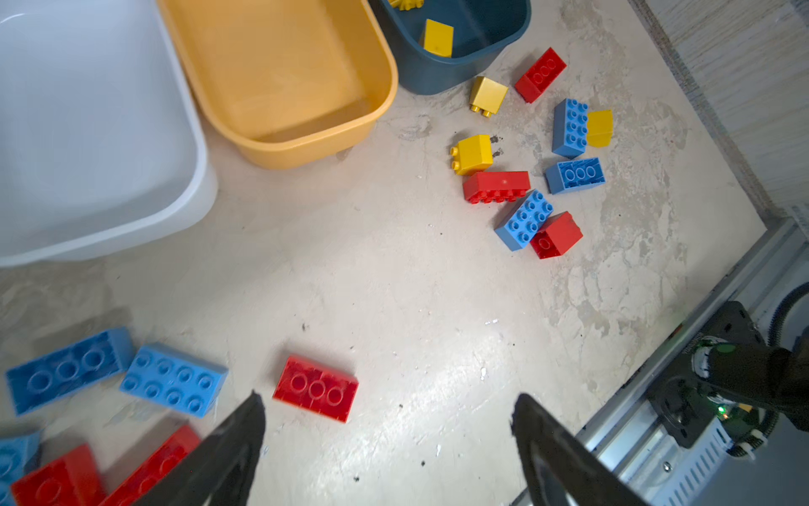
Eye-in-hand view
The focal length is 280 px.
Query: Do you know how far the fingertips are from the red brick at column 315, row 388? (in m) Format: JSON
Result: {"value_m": 0.169}
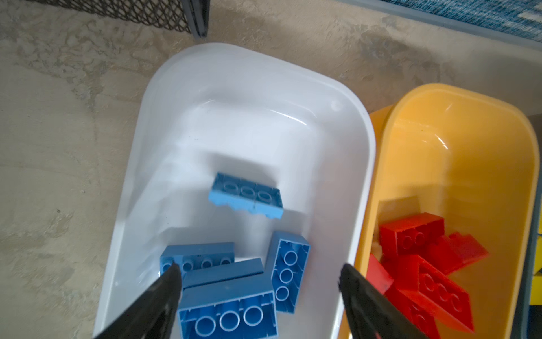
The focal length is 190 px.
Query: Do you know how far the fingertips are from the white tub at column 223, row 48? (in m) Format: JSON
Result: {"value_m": 0.124}
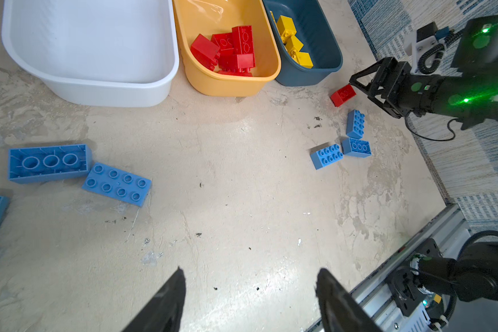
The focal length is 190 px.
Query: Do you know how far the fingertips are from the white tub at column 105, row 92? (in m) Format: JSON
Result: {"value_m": 0.252}
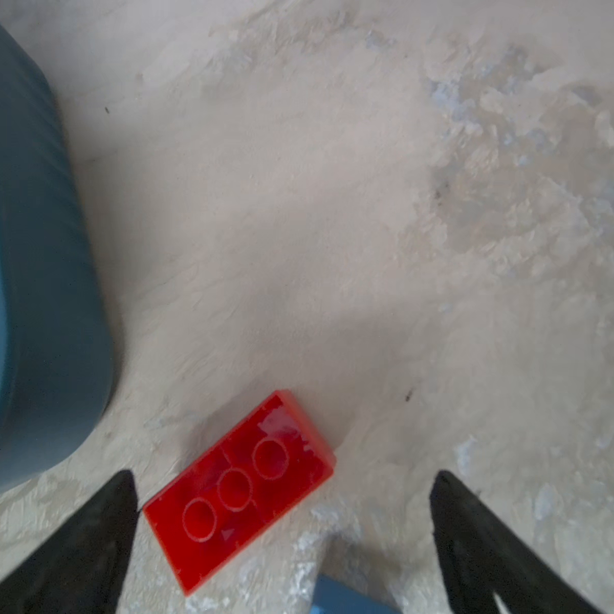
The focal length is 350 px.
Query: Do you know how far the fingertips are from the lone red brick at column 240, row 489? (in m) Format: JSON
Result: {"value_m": 0.032}
